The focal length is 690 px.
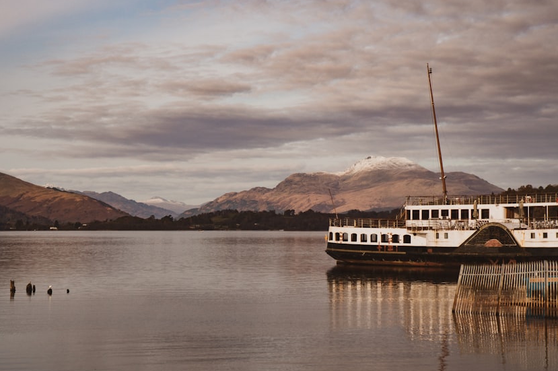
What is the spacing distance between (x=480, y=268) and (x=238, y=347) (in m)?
15.9

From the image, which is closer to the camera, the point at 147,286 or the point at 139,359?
the point at 139,359

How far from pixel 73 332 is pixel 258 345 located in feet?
38.3

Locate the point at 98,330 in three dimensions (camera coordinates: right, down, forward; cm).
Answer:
(-1055, 851, 4012)

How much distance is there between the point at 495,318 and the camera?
40.1 metres

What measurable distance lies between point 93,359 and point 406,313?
2255 centimetres

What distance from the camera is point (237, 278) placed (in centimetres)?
7921

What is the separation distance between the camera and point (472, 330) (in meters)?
37.1

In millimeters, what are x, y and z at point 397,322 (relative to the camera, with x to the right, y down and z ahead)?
(7258, 8376, 42231)

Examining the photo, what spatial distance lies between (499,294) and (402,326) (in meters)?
6.16

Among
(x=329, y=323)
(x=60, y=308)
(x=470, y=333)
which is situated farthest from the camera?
(x=60, y=308)

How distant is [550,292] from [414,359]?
46.7 ft

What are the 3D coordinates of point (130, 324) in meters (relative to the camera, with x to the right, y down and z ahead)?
(-9.14, 8.60, 42.36)

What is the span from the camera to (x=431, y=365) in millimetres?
29538

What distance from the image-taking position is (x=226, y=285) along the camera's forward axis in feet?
229

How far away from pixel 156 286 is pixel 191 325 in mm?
27684

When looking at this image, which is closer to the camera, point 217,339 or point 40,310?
point 217,339

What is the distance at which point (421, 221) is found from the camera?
256 feet

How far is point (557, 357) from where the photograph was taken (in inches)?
1178

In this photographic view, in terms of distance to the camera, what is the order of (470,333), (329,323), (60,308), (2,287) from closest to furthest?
1. (470,333)
2. (329,323)
3. (60,308)
4. (2,287)

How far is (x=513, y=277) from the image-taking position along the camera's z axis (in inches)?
1771

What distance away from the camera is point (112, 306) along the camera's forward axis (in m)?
52.6

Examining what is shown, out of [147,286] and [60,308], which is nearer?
[60,308]
